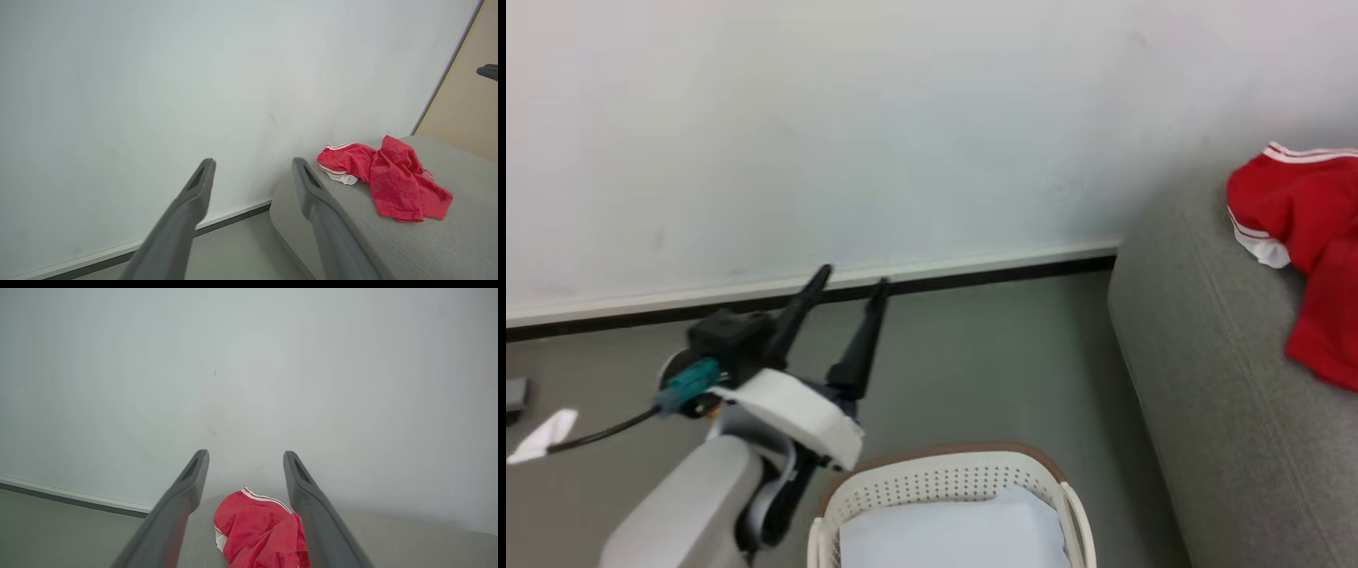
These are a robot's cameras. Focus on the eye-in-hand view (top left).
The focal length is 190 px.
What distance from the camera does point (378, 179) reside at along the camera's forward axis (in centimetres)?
44.4

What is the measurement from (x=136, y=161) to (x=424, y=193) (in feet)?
2.154

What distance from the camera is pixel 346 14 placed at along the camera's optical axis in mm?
563

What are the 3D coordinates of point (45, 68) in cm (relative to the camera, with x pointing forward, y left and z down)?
(29.0, 33.4, -13.1)

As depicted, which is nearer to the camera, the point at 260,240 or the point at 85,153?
the point at 85,153

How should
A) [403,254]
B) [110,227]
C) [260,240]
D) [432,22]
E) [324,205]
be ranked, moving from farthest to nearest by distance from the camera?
[432,22] > [260,240] > [110,227] > [403,254] > [324,205]

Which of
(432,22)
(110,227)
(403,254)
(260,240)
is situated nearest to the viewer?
(403,254)

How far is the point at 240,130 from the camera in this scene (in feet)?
1.839

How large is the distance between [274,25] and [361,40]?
0.381 meters

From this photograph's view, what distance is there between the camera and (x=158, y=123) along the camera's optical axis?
0.429 metres

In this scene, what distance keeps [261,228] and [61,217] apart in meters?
0.608

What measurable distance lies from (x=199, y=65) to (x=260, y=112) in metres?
0.223

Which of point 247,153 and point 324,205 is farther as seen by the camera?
point 247,153

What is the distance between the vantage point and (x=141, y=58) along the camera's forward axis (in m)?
0.356

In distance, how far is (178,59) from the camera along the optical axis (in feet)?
1.279

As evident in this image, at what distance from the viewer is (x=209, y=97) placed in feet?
1.522

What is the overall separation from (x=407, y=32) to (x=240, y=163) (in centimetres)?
89.1

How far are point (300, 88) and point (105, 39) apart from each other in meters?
0.505

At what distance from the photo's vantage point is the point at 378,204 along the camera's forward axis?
0.431 meters

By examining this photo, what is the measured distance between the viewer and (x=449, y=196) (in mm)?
399

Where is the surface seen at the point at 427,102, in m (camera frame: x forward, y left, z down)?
(1.256, -1.226, -0.315)

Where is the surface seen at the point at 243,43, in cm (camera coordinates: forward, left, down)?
(44.5, 1.2, -24.8)

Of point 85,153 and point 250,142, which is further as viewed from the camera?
point 250,142
